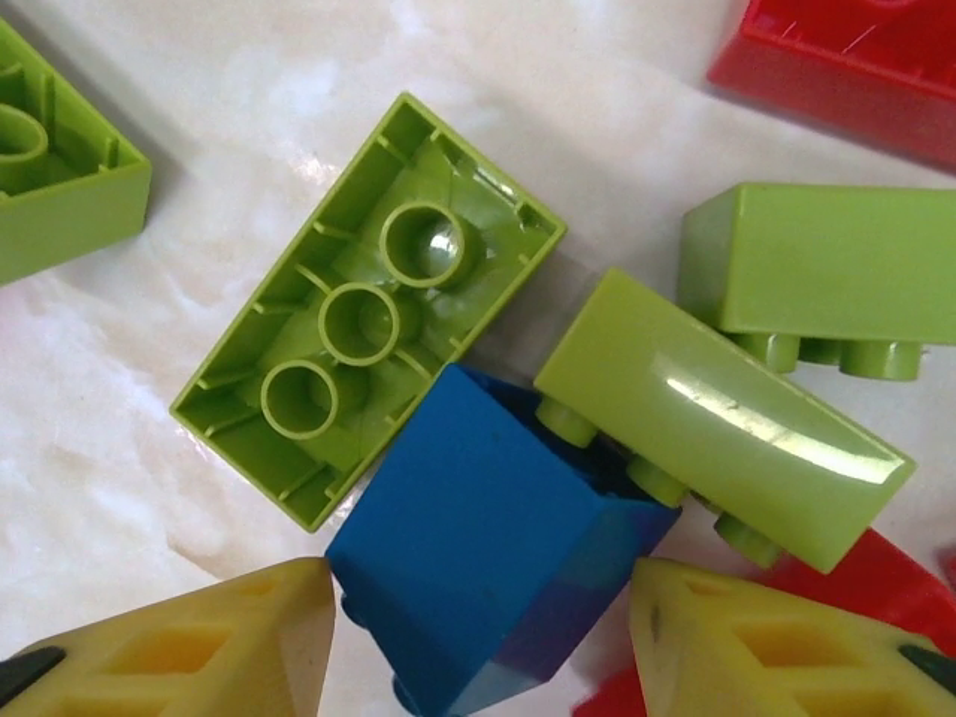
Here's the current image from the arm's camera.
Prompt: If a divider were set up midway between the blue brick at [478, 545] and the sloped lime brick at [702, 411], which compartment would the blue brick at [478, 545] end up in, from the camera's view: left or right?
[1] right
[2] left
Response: 2

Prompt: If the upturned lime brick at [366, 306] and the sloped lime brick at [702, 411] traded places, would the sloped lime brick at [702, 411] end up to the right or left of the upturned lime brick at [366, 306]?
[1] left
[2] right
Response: 1

